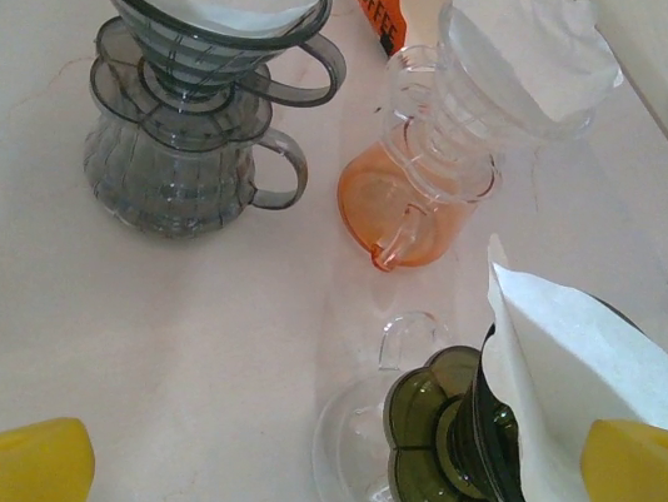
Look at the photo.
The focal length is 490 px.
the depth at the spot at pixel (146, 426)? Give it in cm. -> 26.9cm
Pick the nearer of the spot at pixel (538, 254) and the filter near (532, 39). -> the filter near (532, 39)
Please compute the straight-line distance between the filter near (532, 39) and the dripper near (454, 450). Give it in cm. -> 21.2cm
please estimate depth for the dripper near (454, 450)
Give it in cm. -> 21.4cm
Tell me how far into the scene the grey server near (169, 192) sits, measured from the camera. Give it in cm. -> 28.7cm
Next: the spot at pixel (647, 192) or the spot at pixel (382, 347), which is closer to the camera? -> the spot at pixel (382, 347)
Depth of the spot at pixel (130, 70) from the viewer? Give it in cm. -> 24.8cm
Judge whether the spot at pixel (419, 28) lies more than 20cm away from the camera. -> yes
